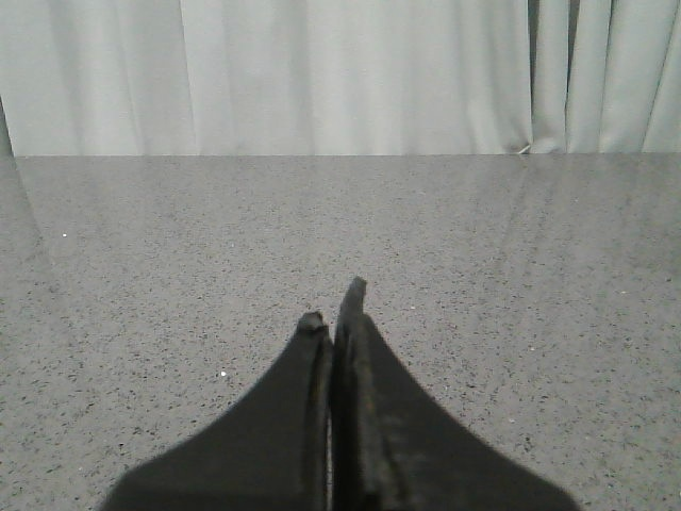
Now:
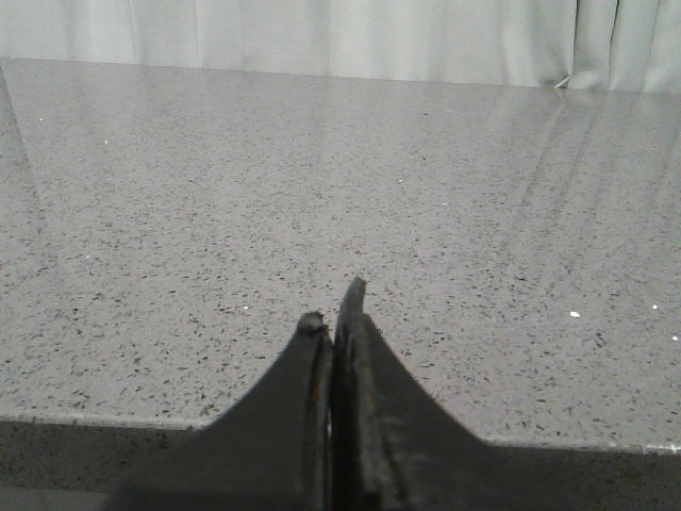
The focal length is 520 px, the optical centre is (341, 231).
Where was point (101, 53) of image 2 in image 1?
[108, 148]
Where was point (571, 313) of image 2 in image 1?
[508, 419]
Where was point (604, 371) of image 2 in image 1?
hidden
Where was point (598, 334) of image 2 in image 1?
[527, 439]
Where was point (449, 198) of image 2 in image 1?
[417, 300]
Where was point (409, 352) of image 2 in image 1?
hidden
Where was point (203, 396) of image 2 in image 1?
hidden
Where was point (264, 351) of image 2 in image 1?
hidden
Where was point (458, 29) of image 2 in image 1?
[427, 109]
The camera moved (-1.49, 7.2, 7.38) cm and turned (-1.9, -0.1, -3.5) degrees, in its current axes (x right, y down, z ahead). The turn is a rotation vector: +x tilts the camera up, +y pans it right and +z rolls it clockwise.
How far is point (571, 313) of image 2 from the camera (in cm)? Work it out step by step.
Match in image 1: (508, 419)
Lens distortion: small
With the camera's turn undone = (508, 419) rotated by (1.9, 0.1, 3.5) degrees = (496, 410)
Disparity in y = 410 − 313 = 97 px
Pixels from centre = 410 − 231 = 179 px
Depth = (focal length × move down − pixels from centre × move ahead) / disparity = (520 × 7.2 − 179 × 7.38) / 97 = (3744 − 1321.02) / 97 = 2422.98 / 97 = 25.0 cm
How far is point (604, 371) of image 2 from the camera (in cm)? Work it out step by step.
Match in image 1: hidden, so can't triangulate
Depth by eye ≈ 22.1 cm
